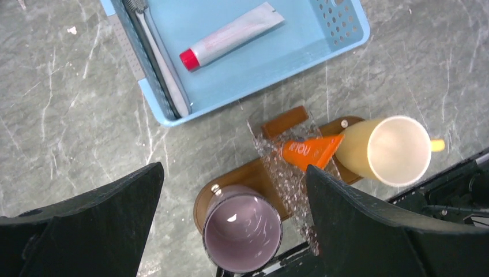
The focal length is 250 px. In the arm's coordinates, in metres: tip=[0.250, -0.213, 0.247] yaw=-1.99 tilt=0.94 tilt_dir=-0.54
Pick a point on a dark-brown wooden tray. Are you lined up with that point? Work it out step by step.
Dark-brown wooden tray: pixel (236, 176)
Where the gripper would land if it went straight down: (214, 158)
Error right in the picture ≈ 0.032 m
Error up in the picture ≈ -0.025 m
Picture right, in the arm's axes = (cos(yaw), sin(yaw)) = (cos(-1.99), sin(-1.99)) = (-0.407, -0.913)
Picture up, in the arm's axes = (-sin(yaw), cos(yaw)) = (0.913, -0.407)
Move = error right * picture right + error up * picture up = 0.032 * (-0.407, -0.913) + (-0.025) * (0.913, -0.407) = (-0.036, -0.019) m
New position = tip + move = (0.250, -0.213) + (-0.036, -0.019) = (0.214, -0.232) m
Length of the move = sqrt((-0.036)^2 + (-0.019)^2) = 0.041 m
Lined up (within 0.02 m)? 0.041 >= 0.02, so no
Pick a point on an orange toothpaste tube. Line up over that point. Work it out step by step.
Orange toothpaste tube: pixel (311, 152)
Where the gripper would land if it went straight down: (214, 158)
Error right in the picture ≈ 0.088 m
Error up in the picture ≈ 0.011 m
Picture right, in the arm's axes = (cos(yaw), sin(yaw)) = (cos(-1.99), sin(-1.99)) = (-0.407, -0.913)
Picture up, in the arm's axes = (-sin(yaw), cos(yaw)) = (0.913, -0.407)
Move = error right * picture right + error up * picture up = 0.088 * (-0.407, -0.913) + 0.011 * (0.913, -0.407) = (-0.026, -0.085) m
New position = tip + move = (0.250, -0.213) + (-0.026, -0.085) = (0.224, -0.298) m
Length of the move = sqrt((-0.026)^2 + (-0.085)^2) = 0.089 m
Lined up to begin with (within 0.02 m)? 0.089 >= 0.02, so no
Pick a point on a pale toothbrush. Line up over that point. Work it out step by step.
Pale toothbrush: pixel (160, 61)
Where the gripper would land if it went straight down: (214, 158)
Error right in the picture ≈ -0.080 m
Error up in the picture ≈ 0.137 m
Picture right, in the arm's axes = (cos(yaw), sin(yaw)) = (cos(-1.99), sin(-1.99)) = (-0.407, -0.913)
Picture up, in the arm's axes = (-sin(yaw), cos(yaw)) = (0.913, -0.407)
Move = error right * picture right + error up * picture up = -0.080 * (-0.407, -0.913) + 0.137 * (0.913, -0.407) = (0.158, 0.017) m
New position = tip + move = (0.250, -0.213) + (0.158, 0.017) = (0.408, -0.196) m
Length of the move = sqrt(0.158^2 + 0.017^2) = 0.159 m
Lined up to begin with (within 0.02 m)? 0.159 >= 0.02, so no
